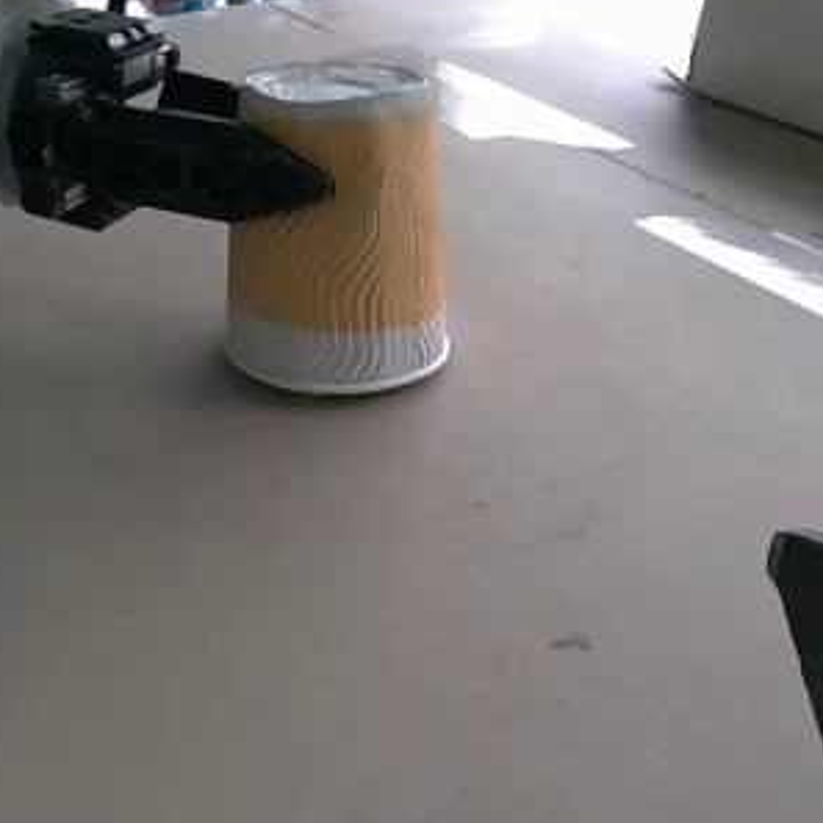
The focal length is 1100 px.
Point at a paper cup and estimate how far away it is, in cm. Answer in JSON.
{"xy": [336, 281], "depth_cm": 32.3}
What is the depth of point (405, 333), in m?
0.34
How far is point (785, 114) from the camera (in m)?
0.51
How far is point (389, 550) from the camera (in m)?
0.27
